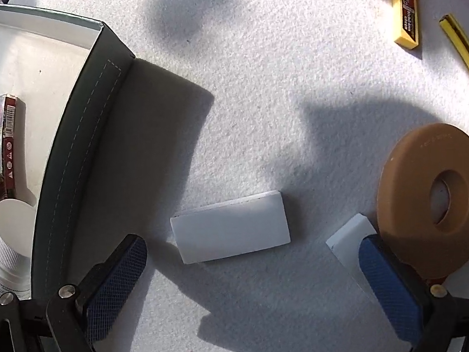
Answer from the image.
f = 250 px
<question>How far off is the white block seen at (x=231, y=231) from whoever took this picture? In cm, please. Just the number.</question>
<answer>10.4</answer>
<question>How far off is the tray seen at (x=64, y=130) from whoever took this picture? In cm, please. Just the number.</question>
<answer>7.5</answer>
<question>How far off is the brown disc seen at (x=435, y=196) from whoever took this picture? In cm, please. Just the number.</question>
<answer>12.2</answer>
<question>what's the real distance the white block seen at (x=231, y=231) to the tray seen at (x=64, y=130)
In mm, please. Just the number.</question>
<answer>79</answer>
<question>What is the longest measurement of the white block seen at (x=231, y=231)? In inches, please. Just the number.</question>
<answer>1.9</answer>
